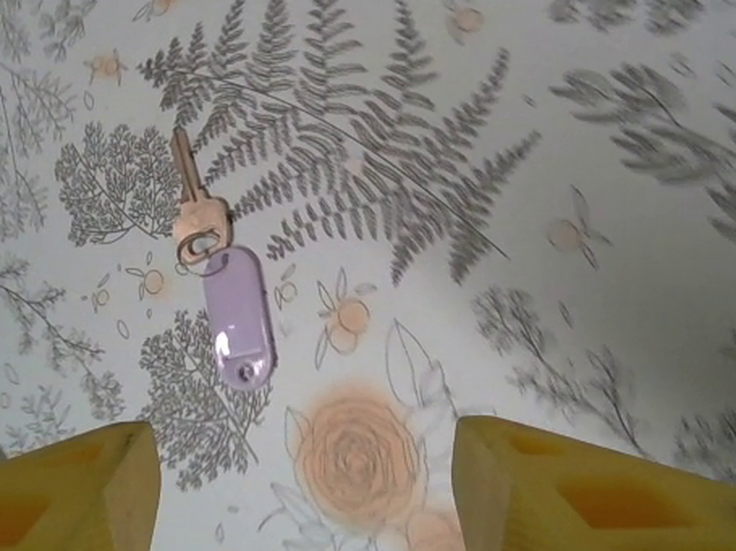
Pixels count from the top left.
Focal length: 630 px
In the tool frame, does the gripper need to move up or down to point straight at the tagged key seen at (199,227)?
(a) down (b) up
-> (a)
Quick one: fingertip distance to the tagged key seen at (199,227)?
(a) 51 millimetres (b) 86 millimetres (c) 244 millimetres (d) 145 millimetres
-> (d)
